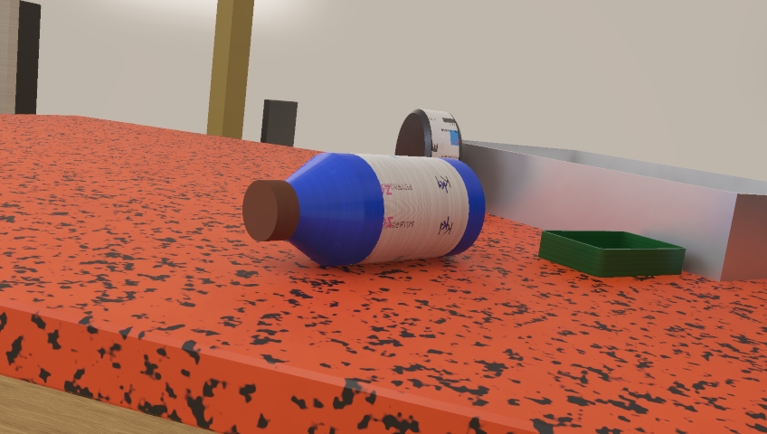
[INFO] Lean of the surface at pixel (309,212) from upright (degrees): 5
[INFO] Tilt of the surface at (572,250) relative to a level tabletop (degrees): 90
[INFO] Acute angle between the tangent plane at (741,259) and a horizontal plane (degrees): 90
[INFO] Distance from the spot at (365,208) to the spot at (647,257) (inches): 8.0
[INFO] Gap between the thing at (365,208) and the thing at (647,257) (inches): 2.7
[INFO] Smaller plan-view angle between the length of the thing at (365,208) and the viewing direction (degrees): 46
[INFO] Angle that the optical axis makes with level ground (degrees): 9
